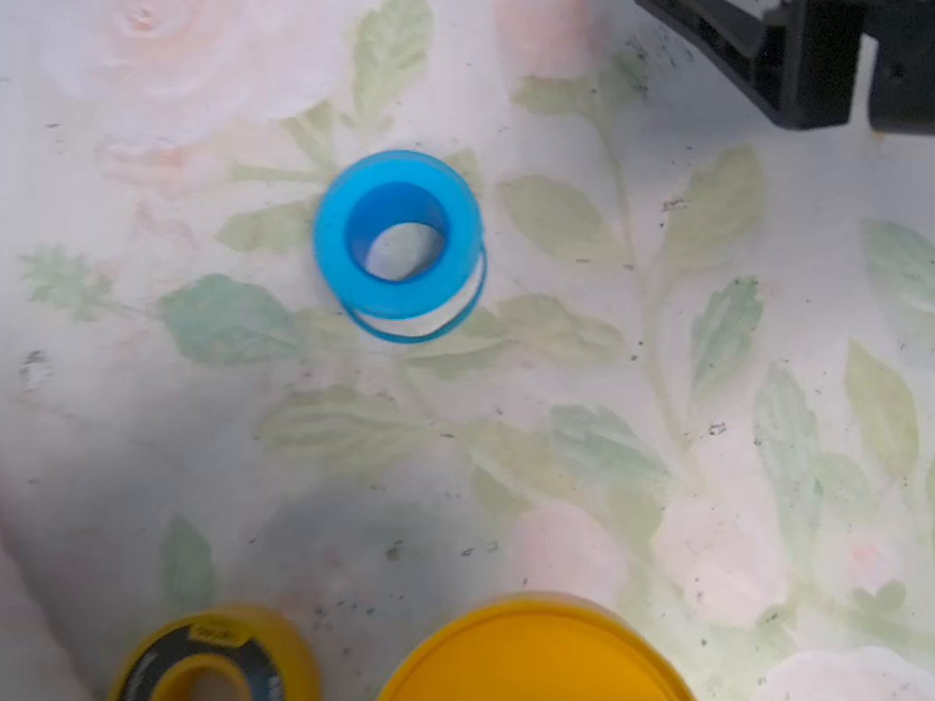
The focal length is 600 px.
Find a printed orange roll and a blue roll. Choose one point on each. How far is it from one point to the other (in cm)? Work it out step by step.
Printed orange roll: at (539, 653), depth ≈ 9.0 cm
Blue roll: at (396, 189), depth ≈ 19.7 cm
Difference in the image plane ≈ 11.2 cm
Depth difference = 19.7 − 9.0 = 10.7 cm
Total distance = √(difference in the image plane² + depth difference²) = √(11.2² + 10.7²) = 15.5 cm
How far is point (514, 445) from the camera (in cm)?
20.1
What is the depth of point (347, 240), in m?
0.192
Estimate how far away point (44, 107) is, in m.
0.219
